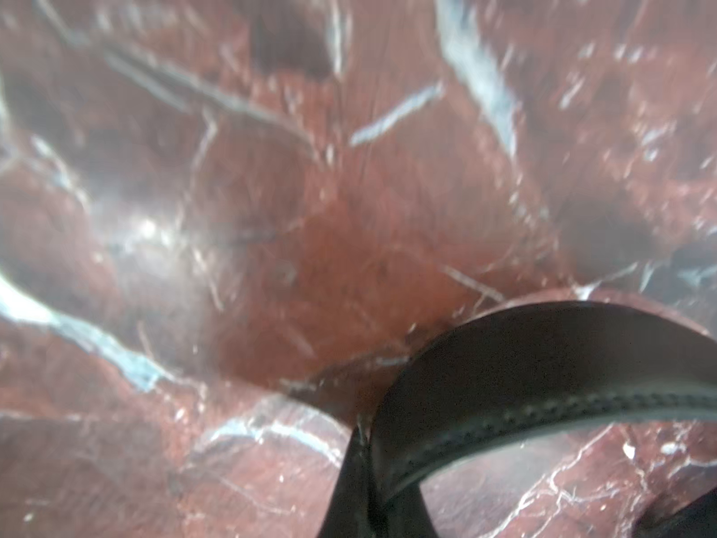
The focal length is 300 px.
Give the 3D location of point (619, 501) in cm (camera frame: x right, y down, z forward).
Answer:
(14.5, 12.1, 15.9)

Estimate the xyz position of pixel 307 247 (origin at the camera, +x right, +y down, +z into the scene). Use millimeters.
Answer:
(-12, -5, 72)

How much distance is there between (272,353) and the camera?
0.083 m

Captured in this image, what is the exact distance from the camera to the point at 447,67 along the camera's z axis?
0.060 metres

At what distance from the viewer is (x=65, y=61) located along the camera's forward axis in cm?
5.3

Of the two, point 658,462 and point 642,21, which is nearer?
point 642,21

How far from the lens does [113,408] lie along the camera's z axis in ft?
0.274

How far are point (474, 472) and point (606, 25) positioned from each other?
14.2 centimetres

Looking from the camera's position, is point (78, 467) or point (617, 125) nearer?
point (617, 125)

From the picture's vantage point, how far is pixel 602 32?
0.060m

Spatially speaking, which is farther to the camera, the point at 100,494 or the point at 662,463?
the point at 662,463

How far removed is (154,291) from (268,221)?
31mm

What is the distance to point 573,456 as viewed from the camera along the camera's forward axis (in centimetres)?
13.1

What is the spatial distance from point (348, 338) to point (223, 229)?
1.62 inches

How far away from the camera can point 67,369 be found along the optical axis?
0.077 meters

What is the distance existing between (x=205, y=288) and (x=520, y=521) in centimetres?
18.3

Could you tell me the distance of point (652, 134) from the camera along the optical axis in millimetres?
71
